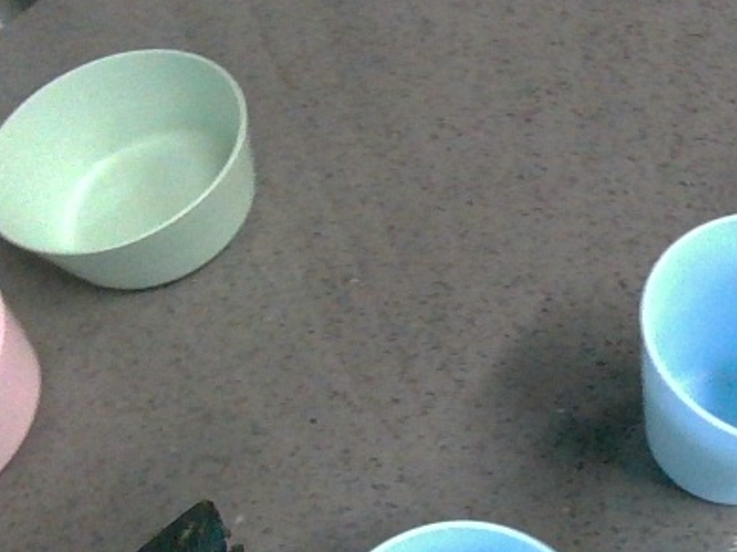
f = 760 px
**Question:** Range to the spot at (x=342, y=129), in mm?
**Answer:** ~384mm

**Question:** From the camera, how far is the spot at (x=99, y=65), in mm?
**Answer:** ~372mm

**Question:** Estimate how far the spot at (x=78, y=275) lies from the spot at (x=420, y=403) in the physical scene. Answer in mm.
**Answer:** ~157mm

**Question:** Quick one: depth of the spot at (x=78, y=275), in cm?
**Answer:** ~33.6cm

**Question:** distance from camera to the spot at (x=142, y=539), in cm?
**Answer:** ~28.4cm

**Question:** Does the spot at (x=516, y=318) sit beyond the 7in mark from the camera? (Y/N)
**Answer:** Y

